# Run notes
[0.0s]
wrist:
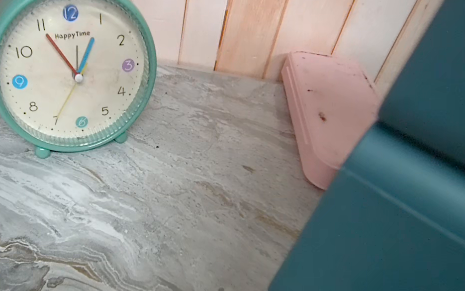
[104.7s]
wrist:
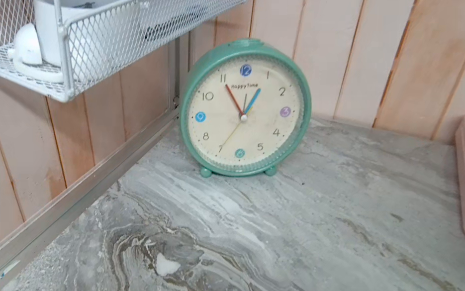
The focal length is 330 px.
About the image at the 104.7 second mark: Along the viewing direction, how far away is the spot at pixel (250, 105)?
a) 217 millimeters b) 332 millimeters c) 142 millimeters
b

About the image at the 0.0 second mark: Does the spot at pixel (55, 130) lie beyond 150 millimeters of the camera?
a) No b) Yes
b

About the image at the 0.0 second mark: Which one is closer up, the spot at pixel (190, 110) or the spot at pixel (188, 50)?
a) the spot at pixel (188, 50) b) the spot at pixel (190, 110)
b

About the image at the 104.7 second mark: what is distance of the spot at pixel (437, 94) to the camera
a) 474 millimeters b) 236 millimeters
a

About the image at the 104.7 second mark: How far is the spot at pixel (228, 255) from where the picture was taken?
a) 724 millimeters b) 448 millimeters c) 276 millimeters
c

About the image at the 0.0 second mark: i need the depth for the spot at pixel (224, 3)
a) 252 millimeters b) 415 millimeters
b

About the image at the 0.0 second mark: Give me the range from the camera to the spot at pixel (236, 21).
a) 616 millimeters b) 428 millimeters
b

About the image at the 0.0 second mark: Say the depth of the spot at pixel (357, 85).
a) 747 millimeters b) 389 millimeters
b

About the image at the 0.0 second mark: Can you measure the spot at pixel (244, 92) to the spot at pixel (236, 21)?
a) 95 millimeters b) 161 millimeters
a

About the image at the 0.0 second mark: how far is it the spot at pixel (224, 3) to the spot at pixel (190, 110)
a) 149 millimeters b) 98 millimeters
a

